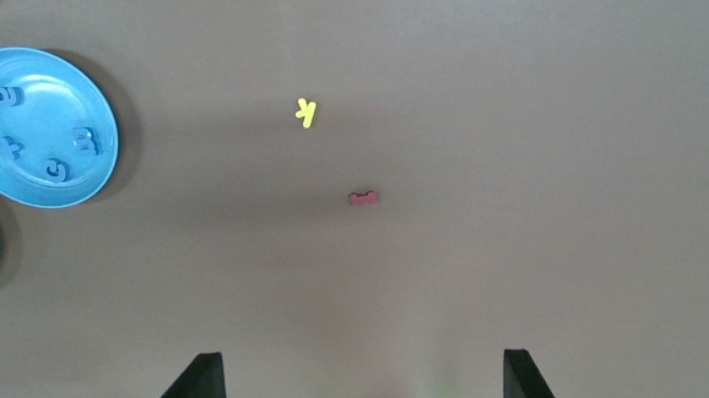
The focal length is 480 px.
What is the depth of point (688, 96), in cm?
58.8
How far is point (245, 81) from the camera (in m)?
0.582
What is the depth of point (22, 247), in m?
0.647
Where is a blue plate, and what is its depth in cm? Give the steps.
Pixel: (58, 126)
Edge pixels: (59, 58), (59, 207)
Apparent span = 207 − 58 = 149 px
Actual span ≈ 18.8 cm
Depth = focal length × actual span / apparent span = 480 × 18.8 / 149 = 60.6 cm
